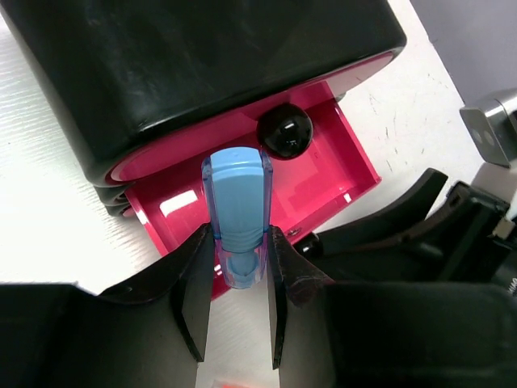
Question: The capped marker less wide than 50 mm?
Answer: Yes.

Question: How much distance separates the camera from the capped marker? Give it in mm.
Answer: 121 mm.

